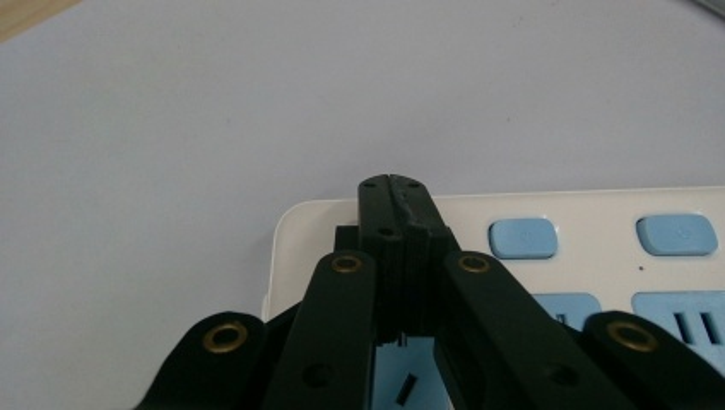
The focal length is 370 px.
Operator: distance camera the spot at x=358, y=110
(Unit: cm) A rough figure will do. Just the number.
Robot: 17
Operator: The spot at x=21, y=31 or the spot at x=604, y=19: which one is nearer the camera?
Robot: spot at x=604, y=19
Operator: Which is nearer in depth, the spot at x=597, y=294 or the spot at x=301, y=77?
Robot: spot at x=597, y=294
